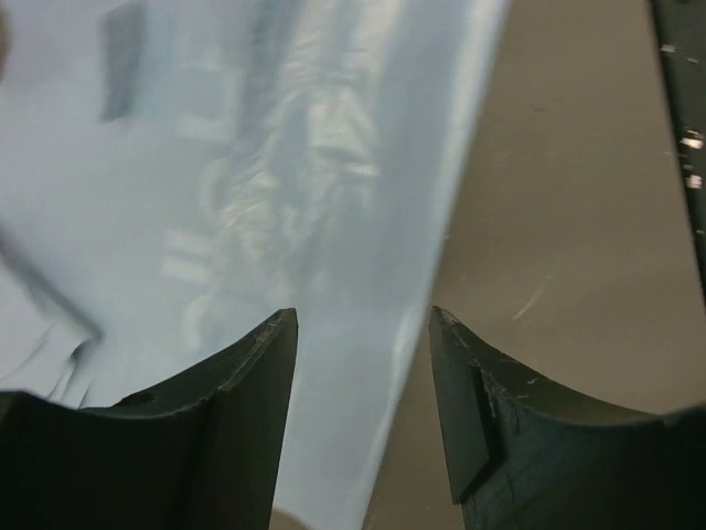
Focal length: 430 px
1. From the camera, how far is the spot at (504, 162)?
About 0.196 metres.
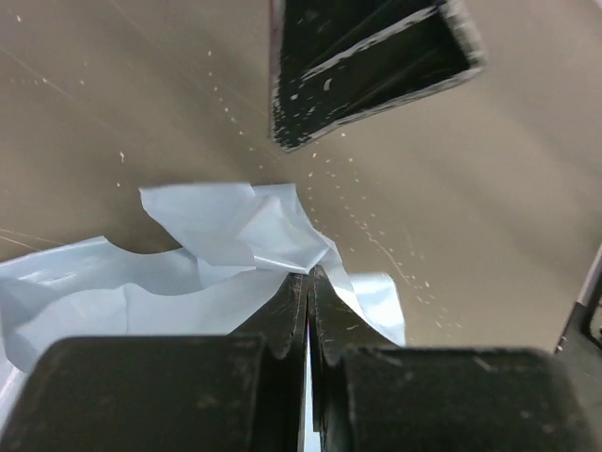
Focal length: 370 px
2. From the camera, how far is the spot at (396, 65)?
About 0.116 metres.
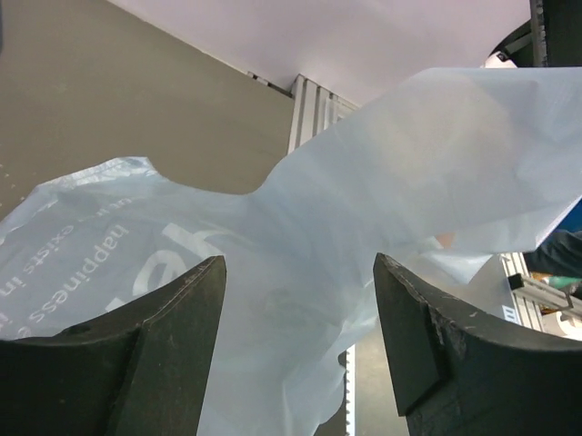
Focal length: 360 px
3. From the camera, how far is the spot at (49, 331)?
About 0.292 metres.
